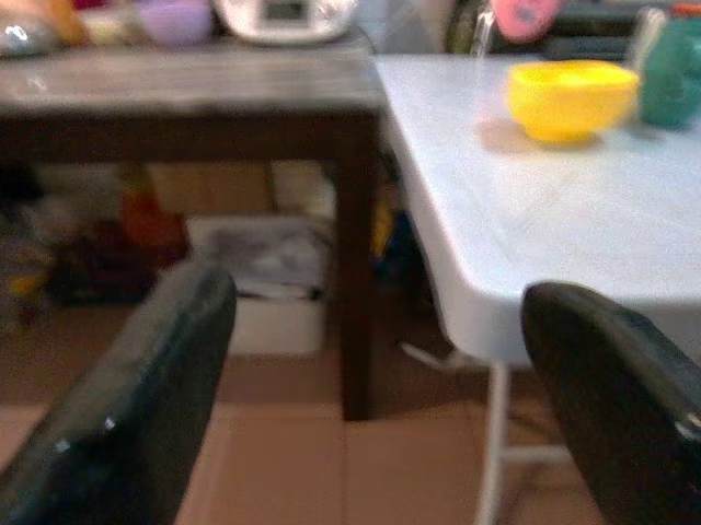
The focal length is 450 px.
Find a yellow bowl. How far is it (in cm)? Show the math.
Location: (565, 101)
Endpoints: (508, 101), (633, 101)
Size in the image = 633 − 508 = 125 px
Real size ≈ 10.0 cm
Distance = focal length × real size / size in the image = 450 × 10.0 / 125 = 36.0 cm
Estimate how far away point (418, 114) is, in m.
0.499
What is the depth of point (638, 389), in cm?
6.5
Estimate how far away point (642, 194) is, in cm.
31.8
